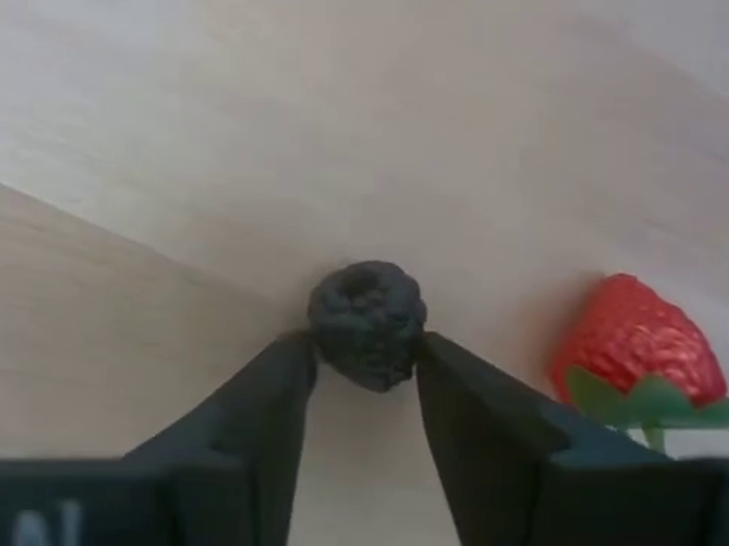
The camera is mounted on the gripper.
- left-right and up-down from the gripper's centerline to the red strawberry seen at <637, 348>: right: 5 centimetres and up: 1 centimetre
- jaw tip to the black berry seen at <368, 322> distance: 2 centimetres
